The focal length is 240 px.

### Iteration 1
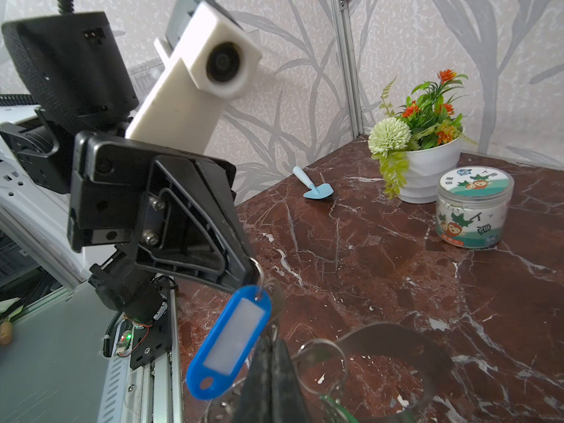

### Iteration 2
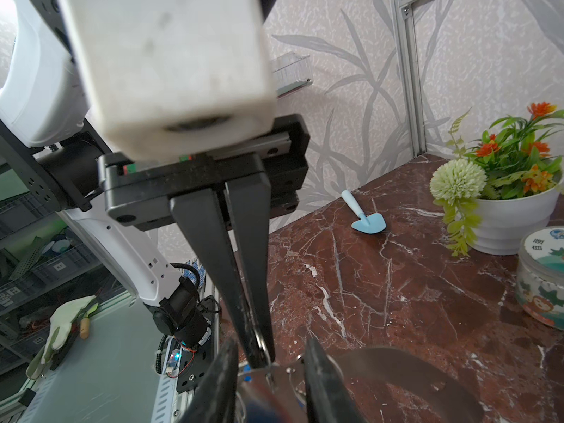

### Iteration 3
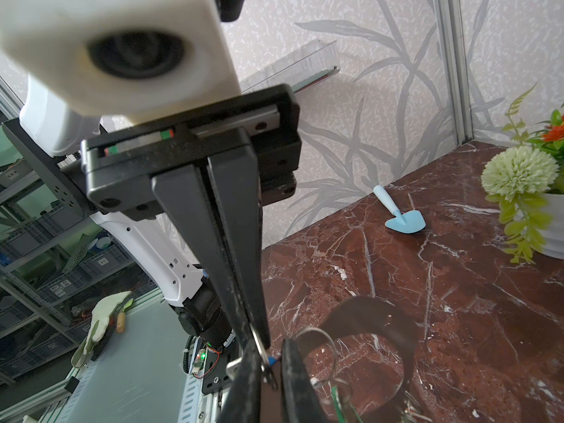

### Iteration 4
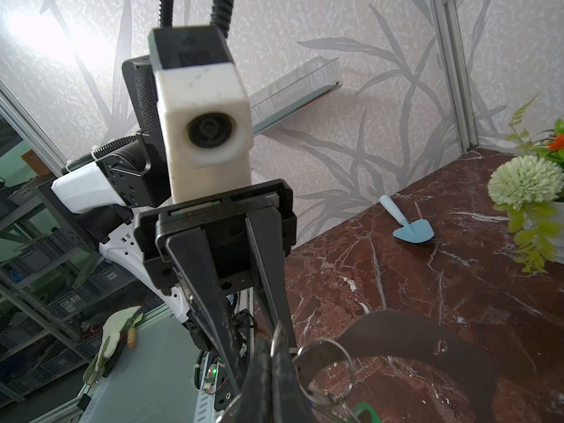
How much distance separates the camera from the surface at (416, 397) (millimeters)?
around 314 millimeters
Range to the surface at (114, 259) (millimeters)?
around 386 millimeters
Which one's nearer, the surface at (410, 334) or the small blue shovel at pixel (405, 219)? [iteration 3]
the surface at (410, 334)
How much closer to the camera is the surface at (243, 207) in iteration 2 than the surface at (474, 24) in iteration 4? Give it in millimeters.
469 millimeters
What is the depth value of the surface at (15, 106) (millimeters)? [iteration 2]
around 217 millimeters
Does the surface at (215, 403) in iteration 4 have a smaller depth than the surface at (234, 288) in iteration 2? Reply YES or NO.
NO
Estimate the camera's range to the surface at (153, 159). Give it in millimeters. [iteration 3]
around 97 millimeters
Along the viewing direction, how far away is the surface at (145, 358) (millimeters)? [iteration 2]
around 512 millimeters
